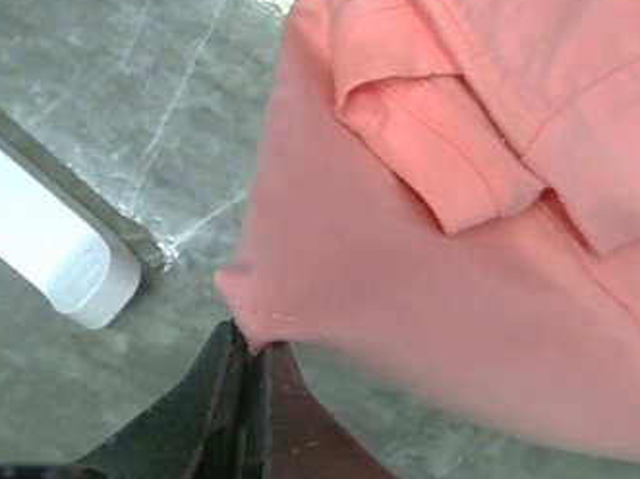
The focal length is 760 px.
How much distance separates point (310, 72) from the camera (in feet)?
0.75

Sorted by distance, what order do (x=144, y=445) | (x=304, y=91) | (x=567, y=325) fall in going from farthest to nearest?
(x=567, y=325), (x=304, y=91), (x=144, y=445)

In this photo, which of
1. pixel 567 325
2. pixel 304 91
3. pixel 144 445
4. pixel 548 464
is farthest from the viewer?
pixel 548 464

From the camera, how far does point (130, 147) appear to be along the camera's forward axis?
27.2 cm

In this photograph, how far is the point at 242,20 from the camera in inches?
10.50

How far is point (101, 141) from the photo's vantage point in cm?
27.1

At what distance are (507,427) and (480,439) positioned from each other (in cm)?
3.8

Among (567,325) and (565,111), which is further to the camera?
(567,325)

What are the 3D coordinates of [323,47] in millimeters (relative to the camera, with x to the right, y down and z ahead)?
(1, -57, 227)

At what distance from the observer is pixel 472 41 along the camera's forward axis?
229 mm

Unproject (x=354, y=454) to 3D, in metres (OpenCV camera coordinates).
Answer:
(0.004, 0.024, 0.085)

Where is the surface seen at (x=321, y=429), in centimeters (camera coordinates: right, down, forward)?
(0.0, 2.3, 9.2)

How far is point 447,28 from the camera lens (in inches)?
8.89

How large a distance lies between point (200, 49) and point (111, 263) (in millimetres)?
82

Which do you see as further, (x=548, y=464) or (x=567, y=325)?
(x=548, y=464)

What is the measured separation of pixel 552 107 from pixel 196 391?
17.1 cm

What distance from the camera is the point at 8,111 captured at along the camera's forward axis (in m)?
0.27

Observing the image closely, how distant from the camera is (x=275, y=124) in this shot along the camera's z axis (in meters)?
0.23

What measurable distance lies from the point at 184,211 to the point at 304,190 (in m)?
0.07

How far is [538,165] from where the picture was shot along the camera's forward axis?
0.788ft

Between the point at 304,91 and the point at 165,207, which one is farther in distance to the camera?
the point at 165,207

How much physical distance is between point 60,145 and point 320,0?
0.11 metres

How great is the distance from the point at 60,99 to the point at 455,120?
0.14 m
